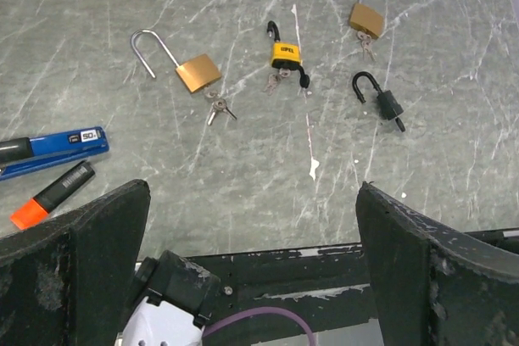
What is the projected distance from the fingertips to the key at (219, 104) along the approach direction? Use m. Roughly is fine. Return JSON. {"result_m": 0.33}
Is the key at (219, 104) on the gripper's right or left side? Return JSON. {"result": "left"}
